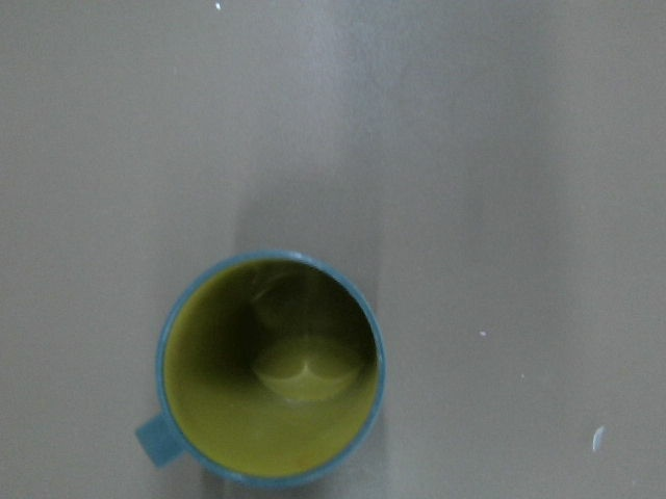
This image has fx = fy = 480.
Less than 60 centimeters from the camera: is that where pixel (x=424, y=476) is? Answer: yes
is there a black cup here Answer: no
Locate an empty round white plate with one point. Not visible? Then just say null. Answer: null
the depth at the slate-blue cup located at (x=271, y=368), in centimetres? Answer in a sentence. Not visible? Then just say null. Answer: I'd estimate 26.7 centimeters.
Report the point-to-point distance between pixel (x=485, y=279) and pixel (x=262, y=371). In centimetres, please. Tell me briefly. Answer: ~13.3 centimeters
